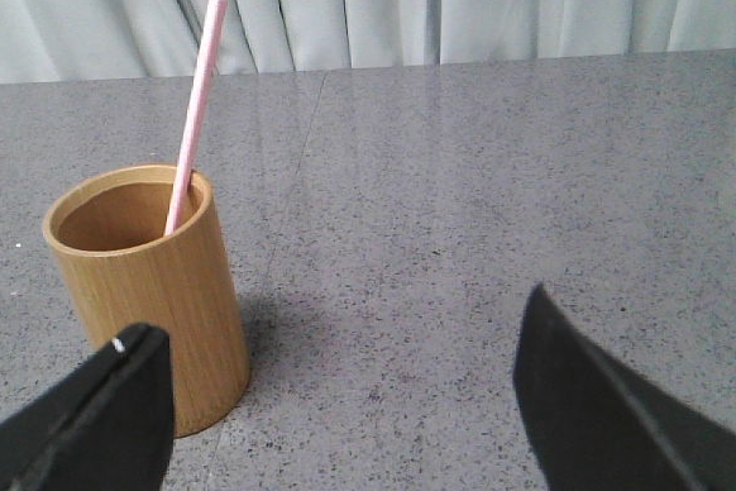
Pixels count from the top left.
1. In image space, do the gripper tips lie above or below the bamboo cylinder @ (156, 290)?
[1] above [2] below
[2]
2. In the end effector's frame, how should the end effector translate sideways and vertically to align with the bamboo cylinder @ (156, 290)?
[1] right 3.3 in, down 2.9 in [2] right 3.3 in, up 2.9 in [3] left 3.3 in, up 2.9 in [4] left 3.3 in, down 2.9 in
[4]
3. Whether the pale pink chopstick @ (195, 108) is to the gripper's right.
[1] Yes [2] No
[2]
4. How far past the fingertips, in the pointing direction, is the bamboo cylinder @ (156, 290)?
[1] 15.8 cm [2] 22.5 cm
[1]
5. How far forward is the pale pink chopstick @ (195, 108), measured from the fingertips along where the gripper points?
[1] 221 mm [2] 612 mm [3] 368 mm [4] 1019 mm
[1]
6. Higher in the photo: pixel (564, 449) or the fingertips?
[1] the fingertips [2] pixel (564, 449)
[1]
